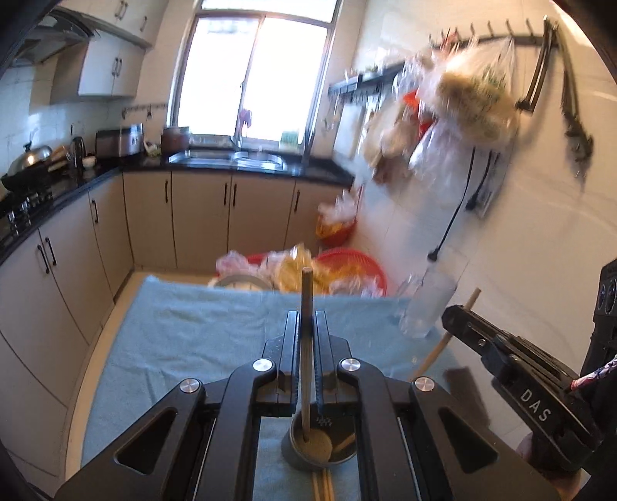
The depth of the wooden chopstick at (307, 308) is 0.111 meters.
Depth comparison of the blue cloth at (201, 332) and the spot at (309, 154): the farther is the spot at (309, 154).
Of the two, the spot at (272, 163) and the spot at (277, 362), the one nearest the camera is the spot at (277, 362).
The camera's distance to the spot at (393, 226) comes out to 0.943 meters.
